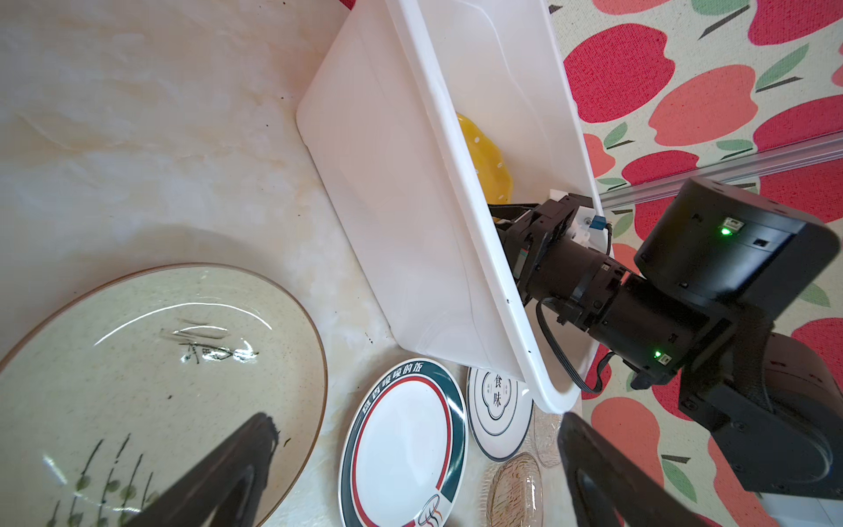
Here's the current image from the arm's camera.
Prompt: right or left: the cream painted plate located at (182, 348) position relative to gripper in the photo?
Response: Left

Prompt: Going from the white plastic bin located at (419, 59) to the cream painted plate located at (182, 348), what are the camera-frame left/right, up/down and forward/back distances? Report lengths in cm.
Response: Left 16.5cm; down 14.6cm; forward 6.8cm

